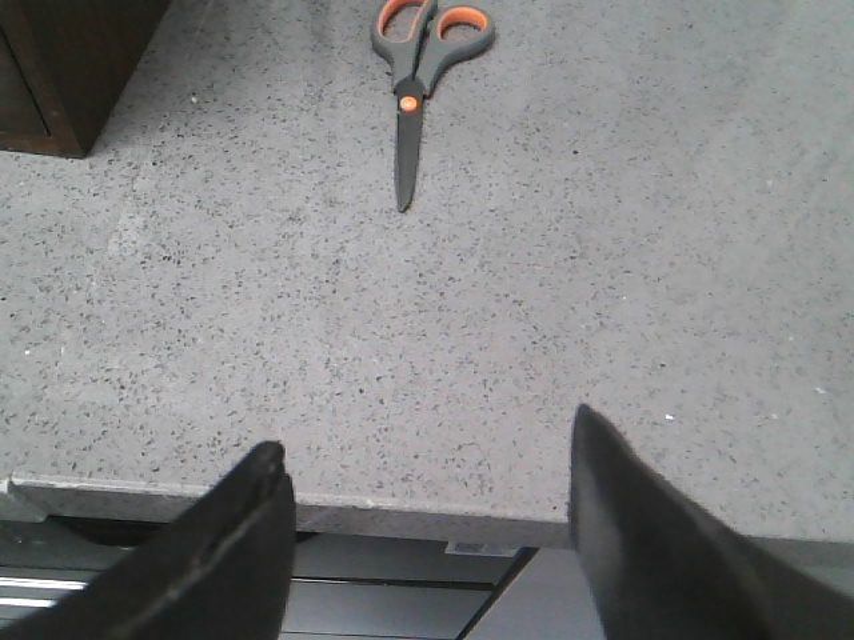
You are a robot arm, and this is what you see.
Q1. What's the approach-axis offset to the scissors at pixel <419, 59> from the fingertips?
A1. about 34.9 cm

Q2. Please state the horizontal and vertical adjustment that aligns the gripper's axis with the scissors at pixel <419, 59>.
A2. left by 0.8 cm, then up by 7.0 cm

